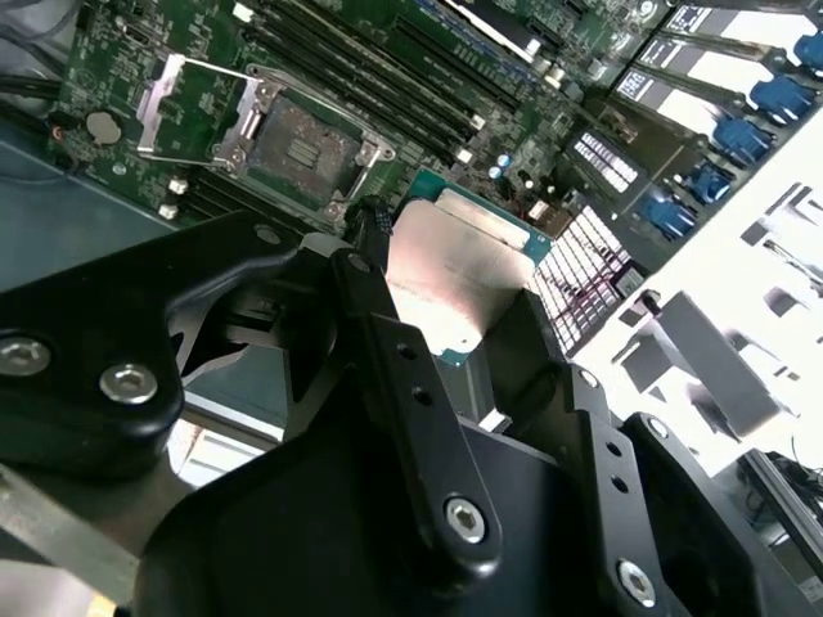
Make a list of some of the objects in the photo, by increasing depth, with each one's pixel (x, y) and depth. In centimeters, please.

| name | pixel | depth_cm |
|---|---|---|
| black ram slot | [404, 27] | 29.3 |
| black ram slot | [331, 58] | 30.0 |
| black ram slot | [448, 97] | 31.4 |
| green computer motherboard | [187, 111] | 31.7 |
| metal cpu socket | [302, 151] | 33.0 |
| black ram slot | [210, 192] | 34.2 |
| black ram slot | [193, 206] | 34.6 |

